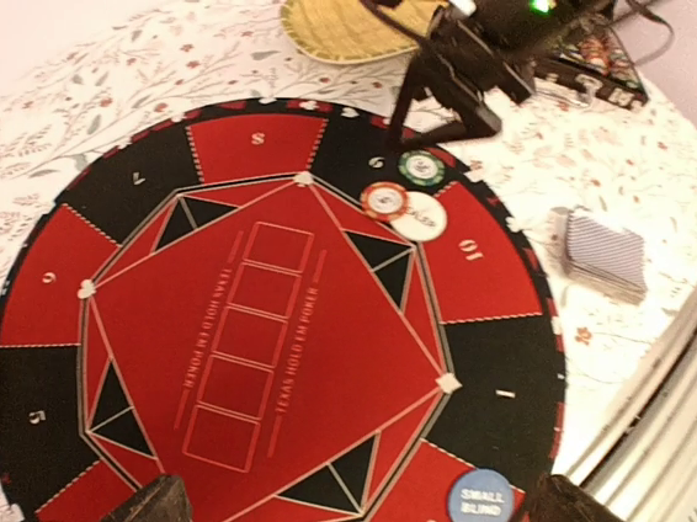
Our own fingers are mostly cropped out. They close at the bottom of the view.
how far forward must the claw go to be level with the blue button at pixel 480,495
The blue button at pixel 480,495 is 10.9 cm ahead.
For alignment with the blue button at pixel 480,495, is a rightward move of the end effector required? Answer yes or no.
Yes
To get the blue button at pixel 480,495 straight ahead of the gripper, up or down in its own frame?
Shift down.
